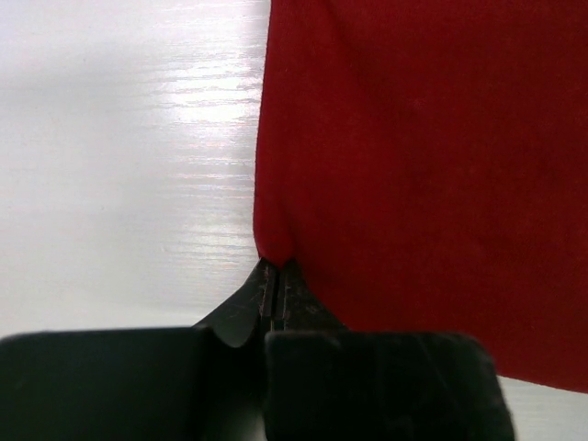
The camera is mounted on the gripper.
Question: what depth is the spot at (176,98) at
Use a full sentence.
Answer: By my estimate, the spot at (176,98) is 5.2 inches from the camera.

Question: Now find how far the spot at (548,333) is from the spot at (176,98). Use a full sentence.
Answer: In the real scene, the spot at (176,98) and the spot at (548,333) are separated by 6.8 inches, point to point.

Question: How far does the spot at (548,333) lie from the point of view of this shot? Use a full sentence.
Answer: The range from the camera to the spot at (548,333) is 5.6 inches.

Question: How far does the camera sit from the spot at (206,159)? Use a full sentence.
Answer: Along the camera's viewing axis, the spot at (206,159) is 5.5 inches out.

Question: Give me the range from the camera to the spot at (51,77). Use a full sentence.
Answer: From the lens, the spot at (51,77) is about 5.3 inches away.

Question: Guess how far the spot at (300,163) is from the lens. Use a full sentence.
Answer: The spot at (300,163) appears at a camera distance of 5.3 inches.

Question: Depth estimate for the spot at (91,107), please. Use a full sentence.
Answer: The spot at (91,107) lies at roughly 5.4 inches from the camera.

